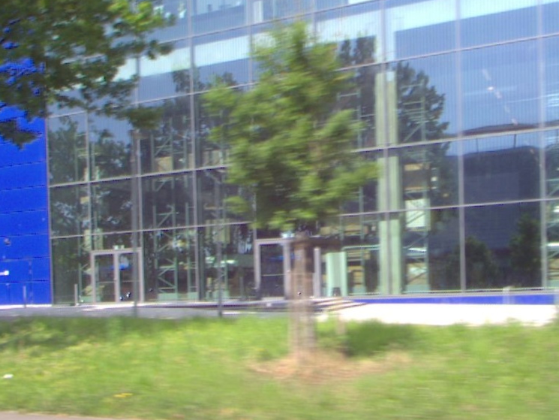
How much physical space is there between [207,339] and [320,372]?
4547mm

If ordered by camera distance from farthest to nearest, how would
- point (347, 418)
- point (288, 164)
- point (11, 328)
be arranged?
1. point (11, 328)
2. point (288, 164)
3. point (347, 418)

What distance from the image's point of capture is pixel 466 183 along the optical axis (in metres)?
26.0

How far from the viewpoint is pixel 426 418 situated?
23.6ft

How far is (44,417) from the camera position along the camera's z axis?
27.7 ft

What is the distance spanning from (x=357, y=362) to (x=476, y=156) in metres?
16.4

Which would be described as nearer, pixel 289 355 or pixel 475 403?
pixel 475 403

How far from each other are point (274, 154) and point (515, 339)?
4755 mm

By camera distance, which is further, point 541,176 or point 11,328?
point 541,176

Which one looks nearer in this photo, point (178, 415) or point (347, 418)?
point (347, 418)

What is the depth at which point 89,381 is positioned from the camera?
980cm

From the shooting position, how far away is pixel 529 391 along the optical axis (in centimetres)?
826

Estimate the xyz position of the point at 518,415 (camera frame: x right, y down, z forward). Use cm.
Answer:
(239, 196, 717)

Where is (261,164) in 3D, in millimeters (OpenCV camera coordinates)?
(-241, -573, 10118)

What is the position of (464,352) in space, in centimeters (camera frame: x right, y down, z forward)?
(276, 202, 1079)

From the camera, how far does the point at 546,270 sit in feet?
80.6

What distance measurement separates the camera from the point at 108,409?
27.6 ft

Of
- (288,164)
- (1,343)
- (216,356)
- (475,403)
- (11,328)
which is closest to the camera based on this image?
(475,403)

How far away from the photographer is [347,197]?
10.1 metres

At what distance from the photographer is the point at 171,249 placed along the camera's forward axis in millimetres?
47291

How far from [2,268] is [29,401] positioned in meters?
27.2

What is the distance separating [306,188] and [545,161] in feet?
56.5

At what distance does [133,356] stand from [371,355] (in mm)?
3849
